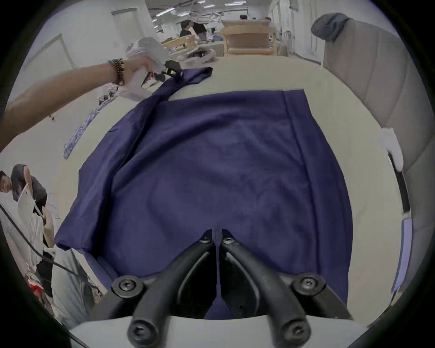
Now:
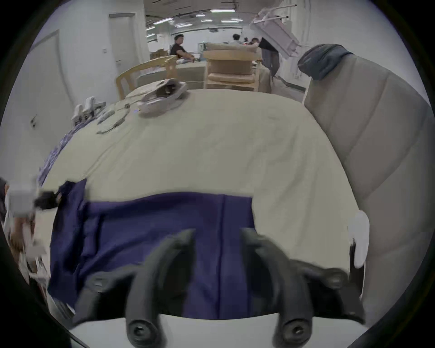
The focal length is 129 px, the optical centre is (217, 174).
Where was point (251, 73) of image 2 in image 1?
[268, 46]
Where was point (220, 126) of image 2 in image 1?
[260, 70]
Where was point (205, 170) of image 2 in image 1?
[261, 87]
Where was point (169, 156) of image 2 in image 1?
[225, 84]
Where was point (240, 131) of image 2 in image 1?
[278, 73]
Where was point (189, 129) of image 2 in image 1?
[235, 72]
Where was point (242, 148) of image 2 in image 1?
[284, 80]
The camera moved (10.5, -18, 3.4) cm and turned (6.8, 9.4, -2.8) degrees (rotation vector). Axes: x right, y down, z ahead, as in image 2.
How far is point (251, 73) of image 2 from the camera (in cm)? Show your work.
In image 1: (268, 46)
Lens distortion: too large to triangulate
Estimated depth ≈ 98.8 cm
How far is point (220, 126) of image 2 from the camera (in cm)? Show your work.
In image 1: (260, 70)
Lens distortion: too large to triangulate
Estimated depth ≈ 38.8 cm
